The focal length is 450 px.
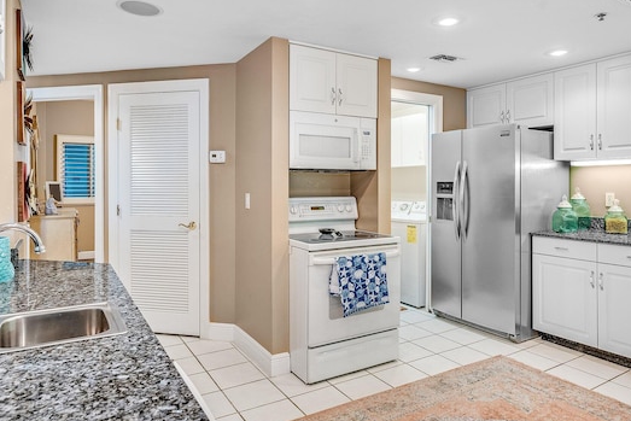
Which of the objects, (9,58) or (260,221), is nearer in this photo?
(9,58)

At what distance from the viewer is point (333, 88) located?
3.24 m

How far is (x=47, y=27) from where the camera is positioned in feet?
9.43

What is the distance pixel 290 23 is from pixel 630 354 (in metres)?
3.17

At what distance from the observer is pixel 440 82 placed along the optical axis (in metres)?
4.27

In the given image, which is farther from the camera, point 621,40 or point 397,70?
point 397,70

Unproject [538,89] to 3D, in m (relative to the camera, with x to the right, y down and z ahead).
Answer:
(1.99, -1.08, 3.84)

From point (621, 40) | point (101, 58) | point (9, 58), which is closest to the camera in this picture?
point (9, 58)

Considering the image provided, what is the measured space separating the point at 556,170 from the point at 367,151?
175 centimetres

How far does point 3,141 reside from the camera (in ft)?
6.93

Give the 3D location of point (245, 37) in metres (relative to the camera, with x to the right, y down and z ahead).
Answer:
(-0.48, -1.19, 3.06)

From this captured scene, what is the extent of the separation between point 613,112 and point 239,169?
2.98 m

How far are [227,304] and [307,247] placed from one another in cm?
131

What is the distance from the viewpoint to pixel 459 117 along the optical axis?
177 inches

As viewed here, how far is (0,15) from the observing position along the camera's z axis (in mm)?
1908

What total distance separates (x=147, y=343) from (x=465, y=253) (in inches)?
124

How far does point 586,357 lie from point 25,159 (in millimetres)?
3946

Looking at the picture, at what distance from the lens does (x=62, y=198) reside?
21.5 feet

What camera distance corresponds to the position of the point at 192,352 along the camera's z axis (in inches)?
139

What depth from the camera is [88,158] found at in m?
6.98

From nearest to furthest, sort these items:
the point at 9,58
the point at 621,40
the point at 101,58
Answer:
the point at 9,58 < the point at 621,40 < the point at 101,58

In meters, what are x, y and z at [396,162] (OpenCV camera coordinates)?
(0.92, -0.55, 5.01)

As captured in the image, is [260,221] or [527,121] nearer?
[260,221]
